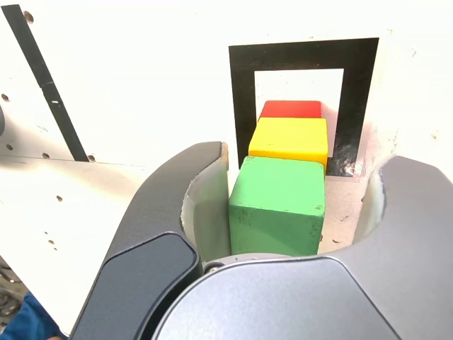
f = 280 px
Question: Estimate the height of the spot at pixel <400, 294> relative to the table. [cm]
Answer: 16.9

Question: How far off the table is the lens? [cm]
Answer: 20.7

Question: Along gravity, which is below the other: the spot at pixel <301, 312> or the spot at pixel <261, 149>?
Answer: spot at pixel <261, 149>

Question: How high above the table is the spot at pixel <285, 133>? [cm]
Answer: 6.3

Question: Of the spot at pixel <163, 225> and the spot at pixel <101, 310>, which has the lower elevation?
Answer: spot at pixel <163, 225>

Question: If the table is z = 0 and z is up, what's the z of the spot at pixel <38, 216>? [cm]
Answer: 0.0

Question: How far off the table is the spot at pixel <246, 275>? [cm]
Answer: 17.2

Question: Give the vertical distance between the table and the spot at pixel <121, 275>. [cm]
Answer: 17.5

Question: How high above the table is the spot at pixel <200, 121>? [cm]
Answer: 0.0

